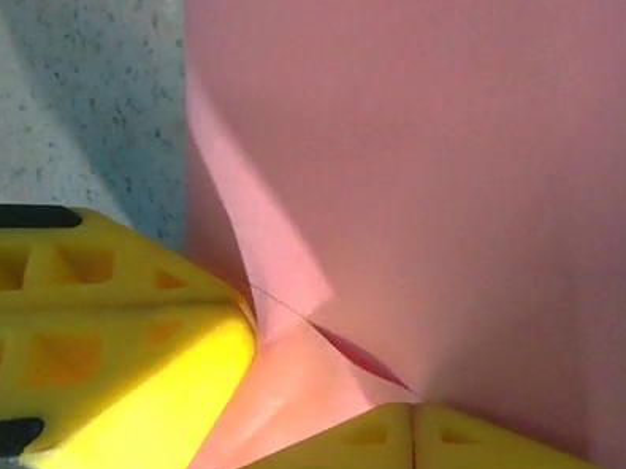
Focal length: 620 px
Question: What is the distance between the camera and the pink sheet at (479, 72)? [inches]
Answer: 3.2 inches

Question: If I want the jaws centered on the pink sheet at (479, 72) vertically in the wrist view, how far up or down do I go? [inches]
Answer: 2.0 inches up

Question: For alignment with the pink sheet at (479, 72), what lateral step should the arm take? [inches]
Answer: 0.3 inches to the right

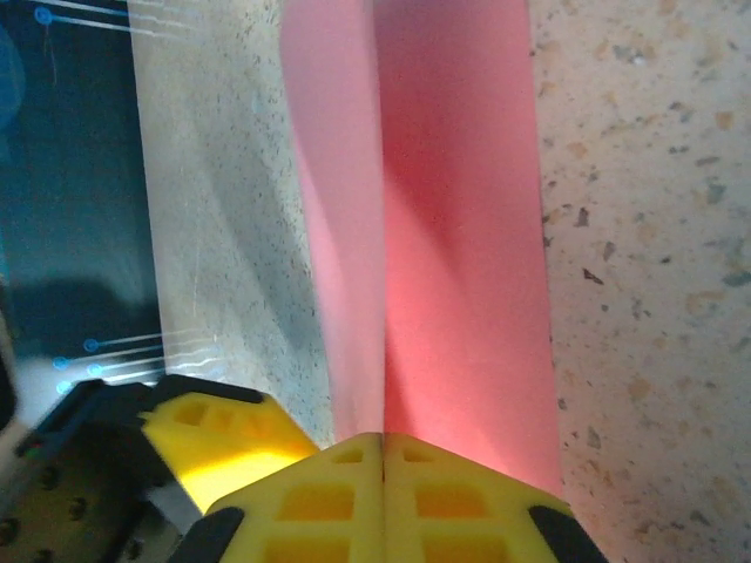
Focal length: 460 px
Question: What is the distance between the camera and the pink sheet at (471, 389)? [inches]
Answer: 4.2 inches

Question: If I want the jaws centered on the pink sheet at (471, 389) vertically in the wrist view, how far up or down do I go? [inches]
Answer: 0.1 inches up

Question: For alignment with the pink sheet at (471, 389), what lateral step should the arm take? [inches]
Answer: 0.8 inches to the right

